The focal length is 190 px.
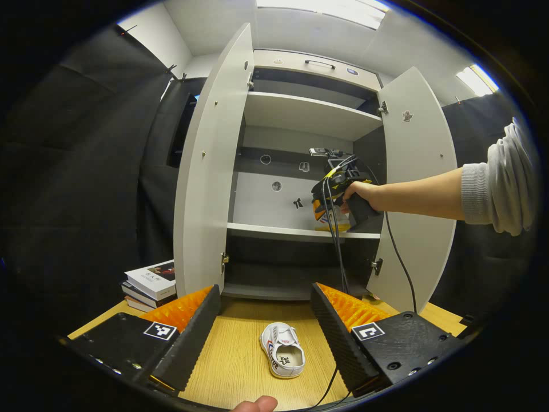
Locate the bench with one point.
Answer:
(227, 371)

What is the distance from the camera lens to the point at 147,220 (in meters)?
0.822

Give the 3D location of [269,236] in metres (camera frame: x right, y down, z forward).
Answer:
(-0.020, 0.128, 0.677)

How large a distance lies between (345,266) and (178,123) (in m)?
0.735

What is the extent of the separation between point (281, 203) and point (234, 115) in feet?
1.419

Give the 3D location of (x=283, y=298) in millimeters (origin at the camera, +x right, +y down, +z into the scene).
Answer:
(25, 284, 434)

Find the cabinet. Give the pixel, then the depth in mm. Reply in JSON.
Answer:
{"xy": [306, 114], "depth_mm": 552}

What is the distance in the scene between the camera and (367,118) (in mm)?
485

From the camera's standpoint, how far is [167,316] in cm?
8.2

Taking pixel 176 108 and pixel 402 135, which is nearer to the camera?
pixel 402 135

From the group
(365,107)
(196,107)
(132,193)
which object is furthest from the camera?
(132,193)

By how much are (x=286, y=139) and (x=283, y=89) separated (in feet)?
0.826

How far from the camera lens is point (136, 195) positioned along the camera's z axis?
80.0cm

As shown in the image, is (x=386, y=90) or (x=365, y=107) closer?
(x=386, y=90)

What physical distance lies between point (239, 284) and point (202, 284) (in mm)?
250

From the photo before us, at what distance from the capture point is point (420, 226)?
313mm

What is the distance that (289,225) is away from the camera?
2.369 feet

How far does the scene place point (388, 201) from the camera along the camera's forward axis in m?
0.278

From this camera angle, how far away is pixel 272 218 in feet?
2.351
